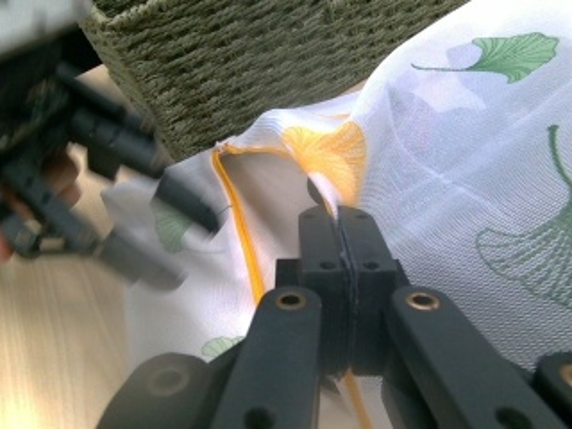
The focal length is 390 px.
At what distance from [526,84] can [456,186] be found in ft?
0.169

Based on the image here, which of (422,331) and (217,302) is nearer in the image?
(422,331)

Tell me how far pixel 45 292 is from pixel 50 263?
0.081ft

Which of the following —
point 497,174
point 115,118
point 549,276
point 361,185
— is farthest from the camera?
point 115,118

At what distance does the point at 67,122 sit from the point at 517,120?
0.667ft

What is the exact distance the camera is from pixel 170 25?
23.8cm

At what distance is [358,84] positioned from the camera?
338 millimetres

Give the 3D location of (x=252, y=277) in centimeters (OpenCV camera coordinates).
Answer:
(-1.9, 3.7, 22.8)

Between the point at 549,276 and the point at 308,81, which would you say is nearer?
the point at 549,276

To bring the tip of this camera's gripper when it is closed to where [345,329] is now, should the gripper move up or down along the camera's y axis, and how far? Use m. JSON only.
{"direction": "down", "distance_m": 0.018}

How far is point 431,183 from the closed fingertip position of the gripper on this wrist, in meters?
0.051

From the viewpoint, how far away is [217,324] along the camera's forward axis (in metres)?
0.221

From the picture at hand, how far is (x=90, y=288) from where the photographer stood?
0.858ft

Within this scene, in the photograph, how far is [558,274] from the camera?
96mm

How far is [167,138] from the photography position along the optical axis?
0.952 ft

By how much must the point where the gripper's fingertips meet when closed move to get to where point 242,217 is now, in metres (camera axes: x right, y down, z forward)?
(-0.039, -0.005, 0.128)

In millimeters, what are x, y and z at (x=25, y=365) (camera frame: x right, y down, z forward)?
(-155, 90, 235)

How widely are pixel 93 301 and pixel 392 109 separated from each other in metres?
0.217

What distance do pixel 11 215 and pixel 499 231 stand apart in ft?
0.636

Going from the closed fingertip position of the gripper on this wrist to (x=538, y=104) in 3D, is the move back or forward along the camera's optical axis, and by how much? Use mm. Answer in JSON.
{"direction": "forward", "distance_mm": 23}

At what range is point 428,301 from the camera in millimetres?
70

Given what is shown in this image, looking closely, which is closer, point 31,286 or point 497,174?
point 497,174

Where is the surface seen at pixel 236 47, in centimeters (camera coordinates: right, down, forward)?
(-3.3, -11.4, 26.6)

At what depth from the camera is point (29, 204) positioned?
176 mm

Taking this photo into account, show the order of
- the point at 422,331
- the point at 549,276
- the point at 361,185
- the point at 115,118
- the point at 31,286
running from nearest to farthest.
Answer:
the point at 422,331
the point at 549,276
the point at 361,185
the point at 115,118
the point at 31,286

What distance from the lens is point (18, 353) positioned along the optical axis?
24.2cm

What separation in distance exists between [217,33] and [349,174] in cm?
16.5
